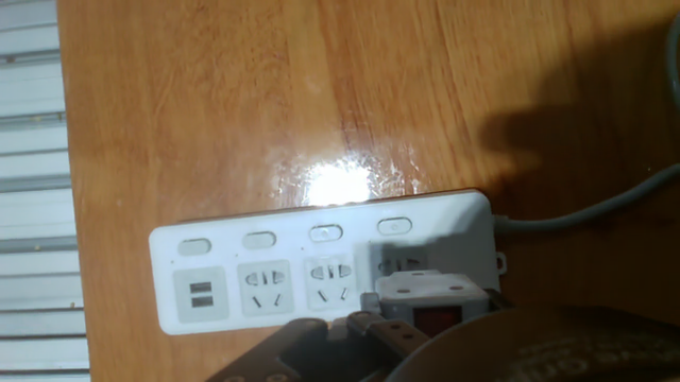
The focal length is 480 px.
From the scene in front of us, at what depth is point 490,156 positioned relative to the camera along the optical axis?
31.2 centimetres

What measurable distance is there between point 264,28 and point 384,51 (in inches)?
3.30

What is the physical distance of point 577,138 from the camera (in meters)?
0.305

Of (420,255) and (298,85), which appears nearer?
(420,255)

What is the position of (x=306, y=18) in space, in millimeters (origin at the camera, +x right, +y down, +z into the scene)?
(-27, -118, 325)

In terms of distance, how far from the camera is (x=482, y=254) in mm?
283

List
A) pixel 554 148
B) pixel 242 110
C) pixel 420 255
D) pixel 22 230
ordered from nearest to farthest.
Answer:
pixel 420 255 → pixel 554 148 → pixel 242 110 → pixel 22 230

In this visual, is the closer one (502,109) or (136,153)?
(502,109)

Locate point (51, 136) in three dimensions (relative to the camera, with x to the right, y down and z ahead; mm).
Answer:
(-215, -41, 351)

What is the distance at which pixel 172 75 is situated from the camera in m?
0.337

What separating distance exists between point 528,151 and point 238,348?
0.236m

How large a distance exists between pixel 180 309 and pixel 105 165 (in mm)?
122

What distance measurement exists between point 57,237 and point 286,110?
19.3 cm

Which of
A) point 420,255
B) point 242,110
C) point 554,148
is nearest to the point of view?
point 420,255

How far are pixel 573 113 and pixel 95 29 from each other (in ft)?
1.086

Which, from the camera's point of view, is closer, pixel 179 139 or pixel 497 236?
pixel 497 236

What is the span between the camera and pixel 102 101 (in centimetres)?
34.3

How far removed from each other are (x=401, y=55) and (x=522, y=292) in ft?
0.569

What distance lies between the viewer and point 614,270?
0.997 ft

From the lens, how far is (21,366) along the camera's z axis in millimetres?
358

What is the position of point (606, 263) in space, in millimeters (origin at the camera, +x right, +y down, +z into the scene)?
(163, 45, 304)

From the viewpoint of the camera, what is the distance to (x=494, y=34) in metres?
0.310

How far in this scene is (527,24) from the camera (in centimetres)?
30.8
